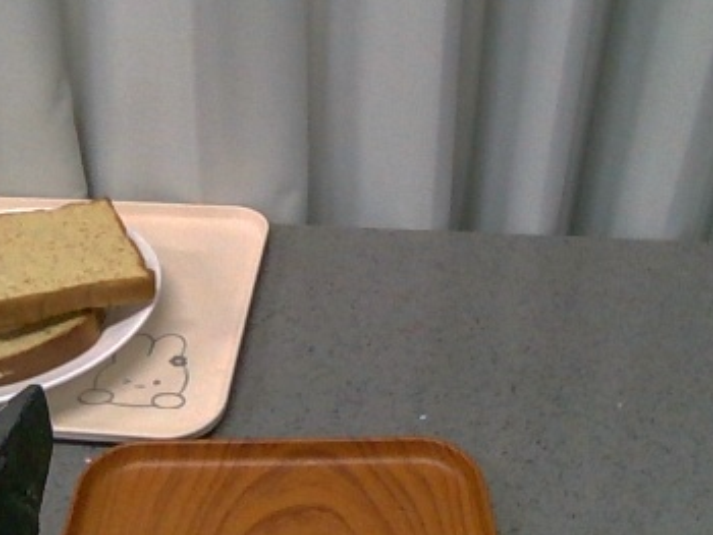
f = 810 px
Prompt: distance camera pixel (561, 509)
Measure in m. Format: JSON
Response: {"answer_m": 0.447}

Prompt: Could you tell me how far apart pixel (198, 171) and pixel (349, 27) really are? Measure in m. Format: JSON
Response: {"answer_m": 0.171}

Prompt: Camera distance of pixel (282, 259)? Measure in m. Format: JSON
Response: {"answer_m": 0.649}

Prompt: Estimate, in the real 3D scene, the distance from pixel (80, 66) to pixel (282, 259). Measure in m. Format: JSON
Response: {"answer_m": 0.222}

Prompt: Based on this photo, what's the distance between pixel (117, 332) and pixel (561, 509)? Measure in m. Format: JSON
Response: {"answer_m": 0.281}

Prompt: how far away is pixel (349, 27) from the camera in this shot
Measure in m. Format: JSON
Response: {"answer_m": 0.606}

